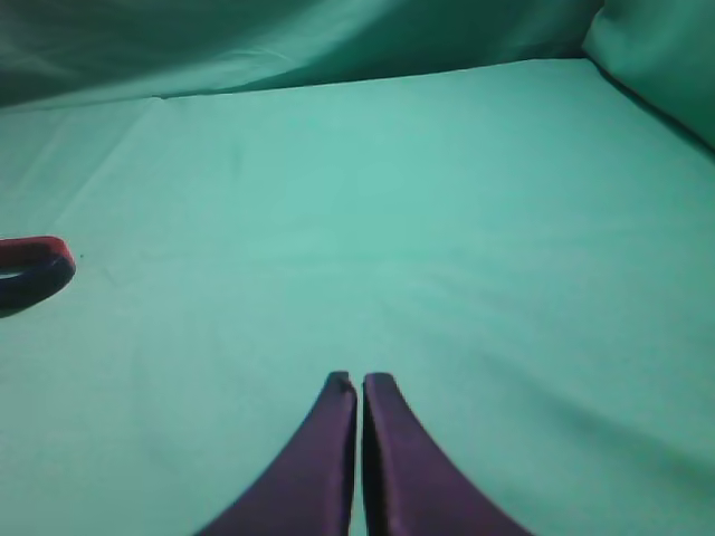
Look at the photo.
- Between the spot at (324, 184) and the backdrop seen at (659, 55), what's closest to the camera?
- Pretty sure it's the spot at (324, 184).
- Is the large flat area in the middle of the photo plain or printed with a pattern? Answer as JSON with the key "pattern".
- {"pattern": "plain"}
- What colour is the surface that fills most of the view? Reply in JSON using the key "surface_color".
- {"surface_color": "green"}
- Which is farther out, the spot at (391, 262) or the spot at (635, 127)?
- The more distant is the spot at (635, 127).
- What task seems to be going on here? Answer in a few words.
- Unclear; the gripper isn't holding anything visible
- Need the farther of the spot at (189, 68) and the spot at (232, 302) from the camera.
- The spot at (189, 68) is farther.
